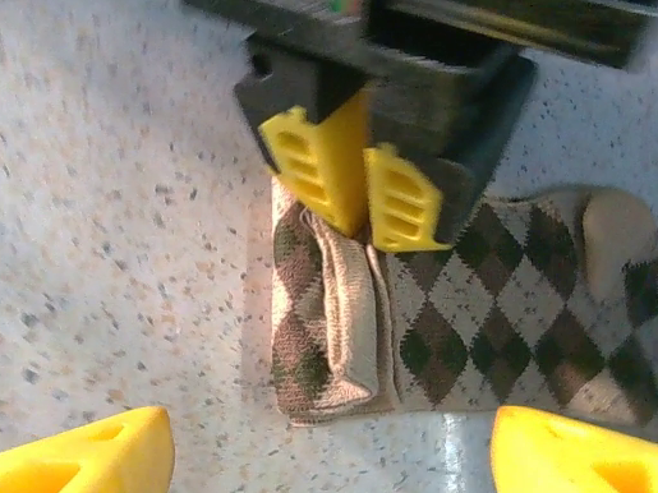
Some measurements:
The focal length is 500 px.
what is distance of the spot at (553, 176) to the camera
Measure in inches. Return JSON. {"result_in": 9.0}
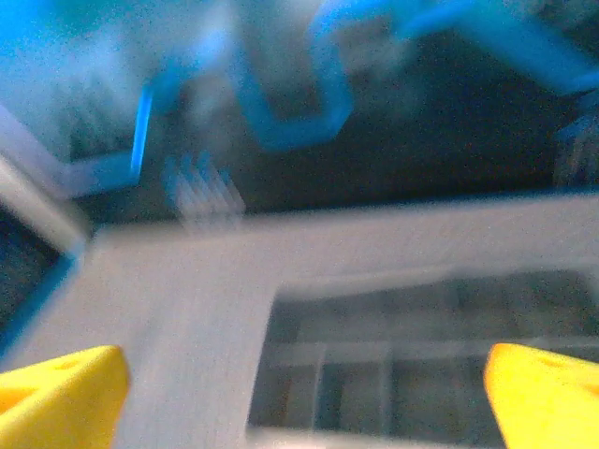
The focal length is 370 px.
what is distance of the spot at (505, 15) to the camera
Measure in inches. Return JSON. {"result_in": 14.5}
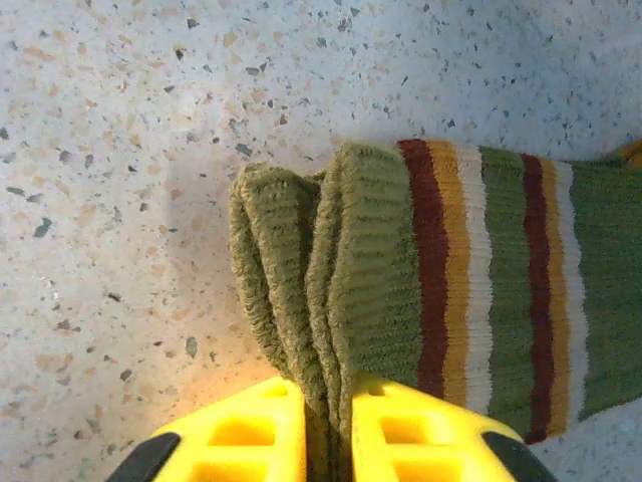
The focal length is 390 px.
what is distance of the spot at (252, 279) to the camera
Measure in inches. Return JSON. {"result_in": 3.1}
